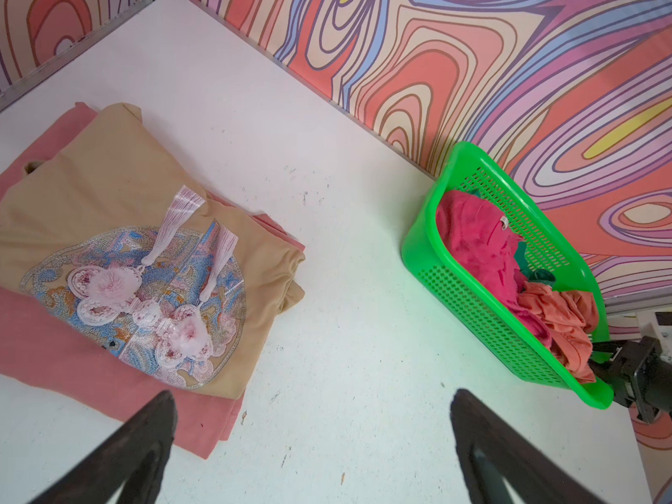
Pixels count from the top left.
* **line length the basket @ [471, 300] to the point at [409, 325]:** 92 millimetres
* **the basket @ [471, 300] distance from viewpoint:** 419 millimetres
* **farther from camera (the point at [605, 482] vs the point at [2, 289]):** the point at [605, 482]
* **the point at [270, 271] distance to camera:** 280 millimetres
